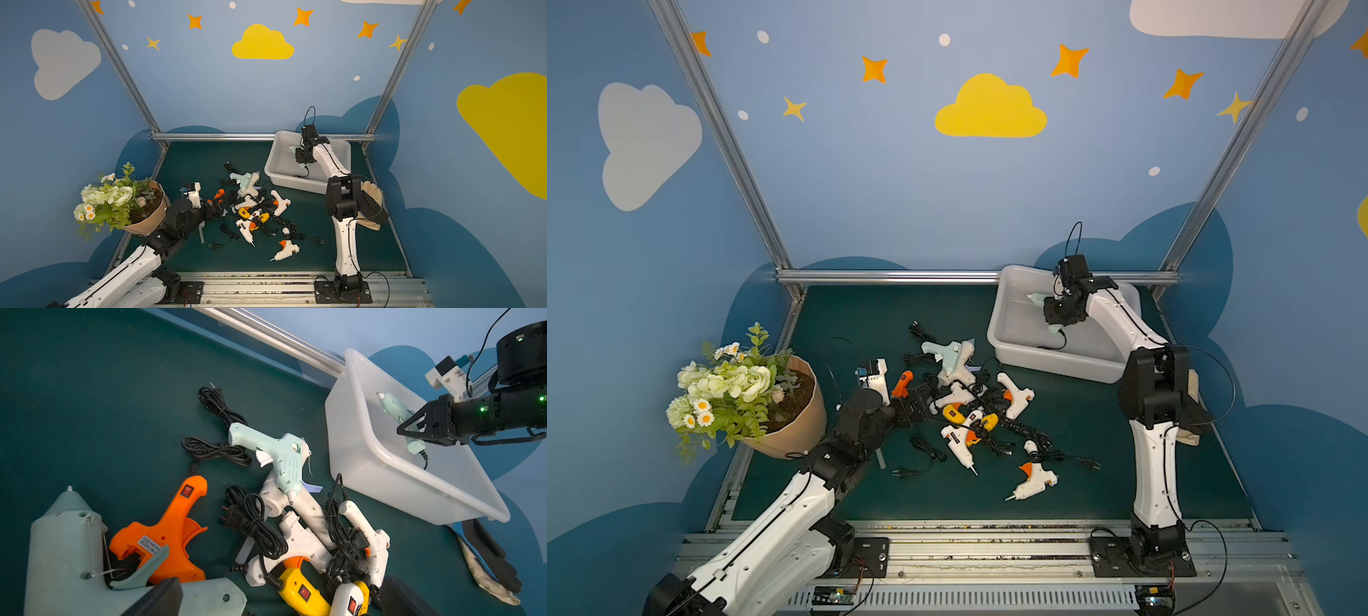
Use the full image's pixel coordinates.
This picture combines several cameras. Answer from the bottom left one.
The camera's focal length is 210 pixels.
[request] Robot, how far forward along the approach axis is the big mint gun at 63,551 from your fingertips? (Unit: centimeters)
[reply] 4.2 cm
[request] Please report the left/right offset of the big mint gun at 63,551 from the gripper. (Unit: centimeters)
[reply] left 16.0 cm
